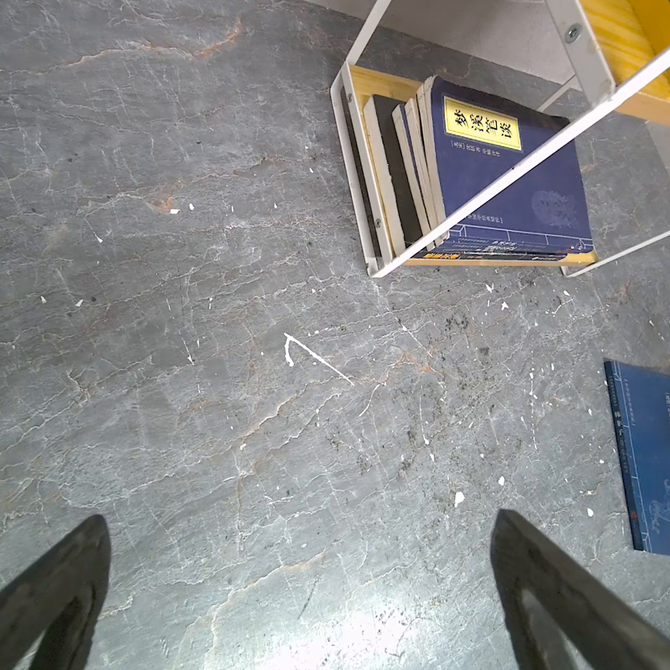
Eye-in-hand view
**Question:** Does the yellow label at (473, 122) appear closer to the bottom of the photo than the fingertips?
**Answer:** No

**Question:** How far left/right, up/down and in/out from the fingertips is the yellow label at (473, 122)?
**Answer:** Right by 154 mm, up by 82 mm, forward by 312 mm

